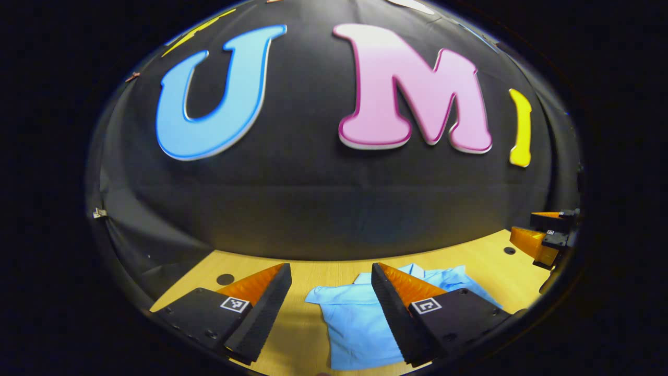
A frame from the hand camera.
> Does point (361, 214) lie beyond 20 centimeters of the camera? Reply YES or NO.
YES.
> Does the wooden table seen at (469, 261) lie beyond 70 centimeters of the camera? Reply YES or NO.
NO.
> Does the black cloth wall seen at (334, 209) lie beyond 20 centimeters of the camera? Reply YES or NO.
YES.
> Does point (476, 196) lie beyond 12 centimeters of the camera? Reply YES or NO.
YES.
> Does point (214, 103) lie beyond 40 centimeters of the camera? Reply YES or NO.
NO.
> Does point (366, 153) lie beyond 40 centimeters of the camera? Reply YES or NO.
NO.
